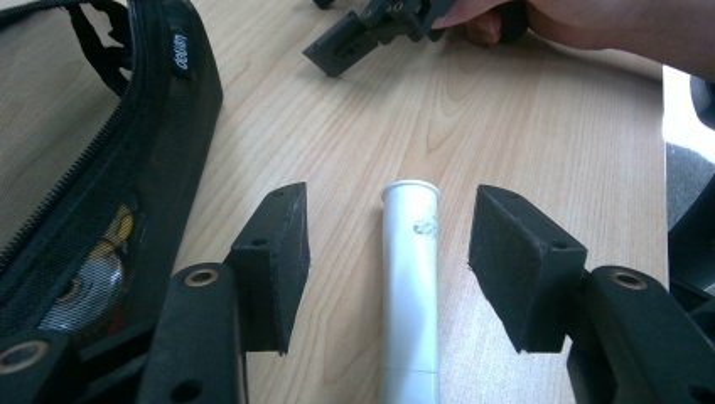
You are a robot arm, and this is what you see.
Report the depth value at point (415, 384). Answer in m. Leave out the unit.
0.122
Report the depth value at the white tube at (412, 278). Answer in m. Leave out the unit.
0.141
Report the depth value at point (324, 298). Answer in m. Leave out the unit.
0.156
Report the depth value at point (37, 154). Answer in m. Leave out the unit.
0.186
Report the depth value at point (505, 145). Answer in m. Leave out the unit.
0.208
Report the depth value at point (344, 105). Answer in m. Leave out the unit.
0.217
nearer the camera? point (331, 133) or point (316, 302)
point (316, 302)
How long would a straight line from point (316, 302) to the white tube at (412, 278) be, in m? Leave out the unit.
0.043
